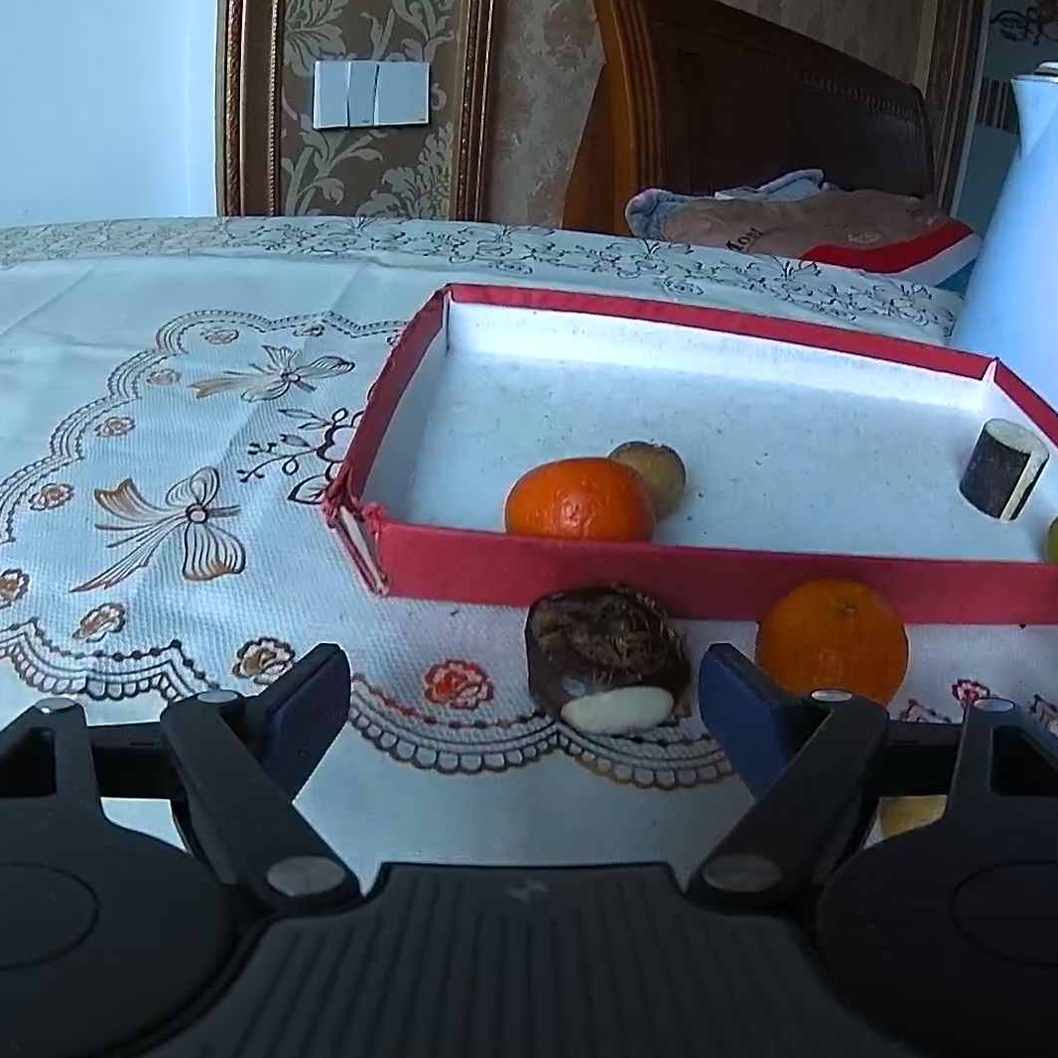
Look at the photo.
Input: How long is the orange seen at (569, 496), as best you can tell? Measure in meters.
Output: Approximately 0.040 m.
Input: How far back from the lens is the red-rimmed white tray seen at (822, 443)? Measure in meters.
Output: Depth: 0.319 m.
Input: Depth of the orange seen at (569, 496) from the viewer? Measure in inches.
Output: Maybe 8.0 in.
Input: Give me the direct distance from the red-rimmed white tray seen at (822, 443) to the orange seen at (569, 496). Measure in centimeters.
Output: They're about 17.0 cm apart.
